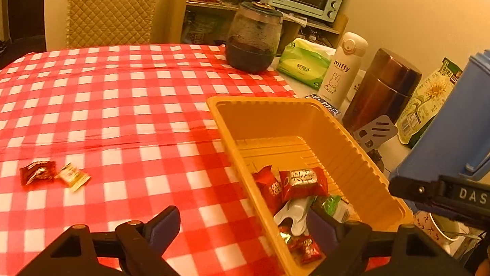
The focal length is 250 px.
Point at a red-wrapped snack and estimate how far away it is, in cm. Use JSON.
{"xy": [298, 184], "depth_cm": 29.2}
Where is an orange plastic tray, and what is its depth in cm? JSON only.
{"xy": [283, 133], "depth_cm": 43.8}
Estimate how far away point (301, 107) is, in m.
0.428
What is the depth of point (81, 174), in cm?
27.2
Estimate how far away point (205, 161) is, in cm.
35.3
